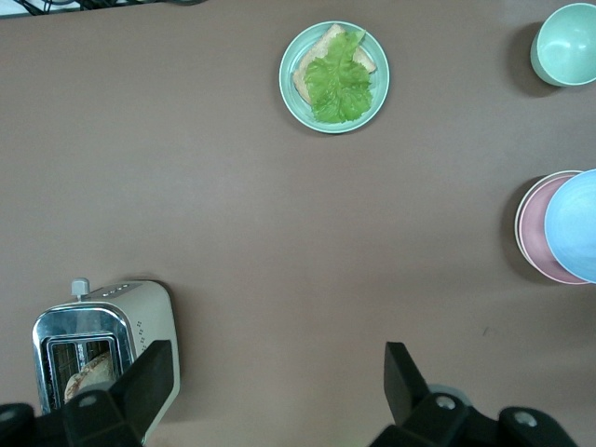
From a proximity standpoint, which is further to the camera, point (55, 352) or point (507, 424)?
point (55, 352)

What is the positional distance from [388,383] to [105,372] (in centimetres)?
54.3

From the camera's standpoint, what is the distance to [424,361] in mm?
705

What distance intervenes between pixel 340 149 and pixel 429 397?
1.991ft

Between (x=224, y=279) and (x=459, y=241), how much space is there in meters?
0.458

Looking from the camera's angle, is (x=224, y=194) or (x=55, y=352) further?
(x=224, y=194)

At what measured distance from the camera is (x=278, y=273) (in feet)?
2.294

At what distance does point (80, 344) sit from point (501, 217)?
0.757 meters

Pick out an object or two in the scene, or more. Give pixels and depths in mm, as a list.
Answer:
- toaster (102, 345): 557 mm
- mint plate (288, 79): 661 mm
- blue plate (575, 224): 621 mm
- mint bowl (565, 41): 645 mm
- pink plate (533, 228): 660 mm

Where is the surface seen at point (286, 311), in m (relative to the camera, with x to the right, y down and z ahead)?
(-0.028, 0.164, 0.704)

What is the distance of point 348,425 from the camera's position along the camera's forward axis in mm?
717

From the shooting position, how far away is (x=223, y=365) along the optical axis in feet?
2.345

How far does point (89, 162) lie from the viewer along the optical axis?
0.693 meters

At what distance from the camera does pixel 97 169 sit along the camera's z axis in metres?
0.694

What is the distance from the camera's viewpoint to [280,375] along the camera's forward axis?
0.713 meters

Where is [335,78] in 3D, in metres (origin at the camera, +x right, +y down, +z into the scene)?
(0.062, -0.265, 0.641)

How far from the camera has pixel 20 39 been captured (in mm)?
681
